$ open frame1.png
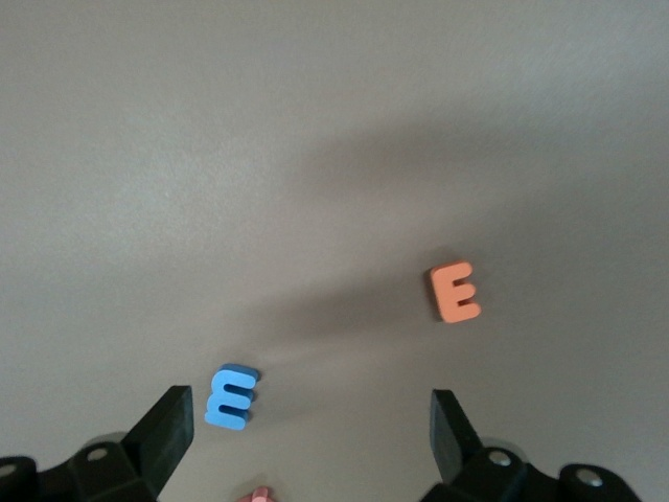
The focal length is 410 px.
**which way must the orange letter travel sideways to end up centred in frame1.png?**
left

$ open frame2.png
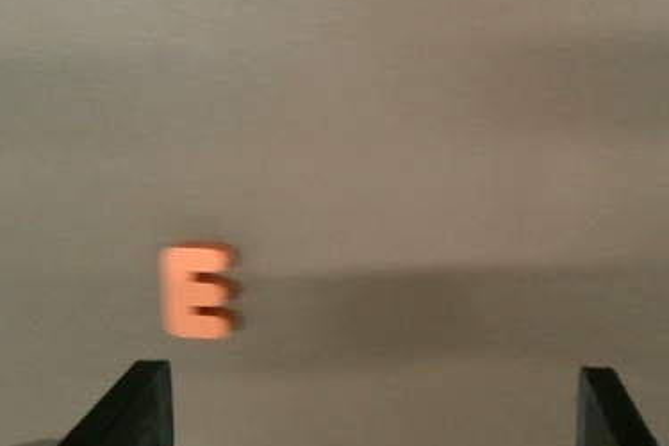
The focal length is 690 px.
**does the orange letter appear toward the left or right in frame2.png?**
left

